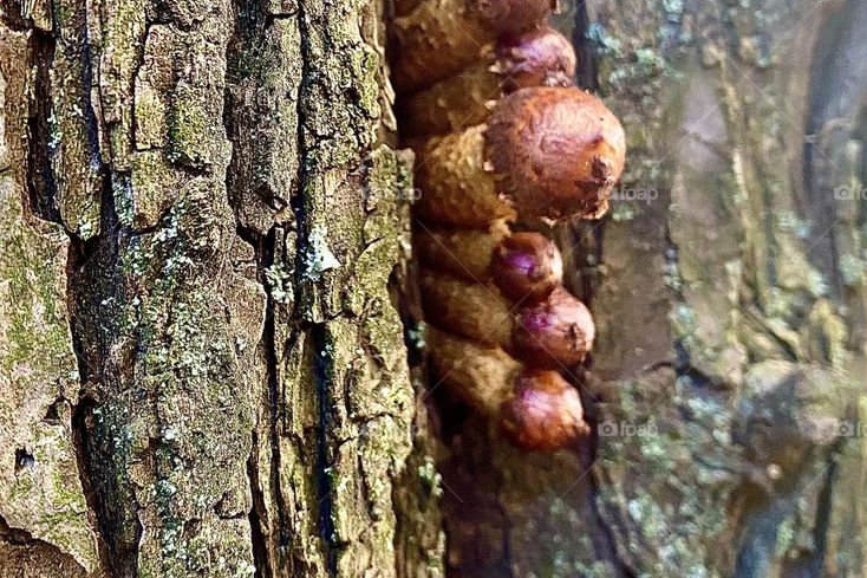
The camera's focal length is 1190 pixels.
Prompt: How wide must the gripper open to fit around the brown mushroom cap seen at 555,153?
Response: About 2.1cm, judging by the image.

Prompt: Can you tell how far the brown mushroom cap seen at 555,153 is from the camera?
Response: The brown mushroom cap seen at 555,153 sits about 18.8cm away.

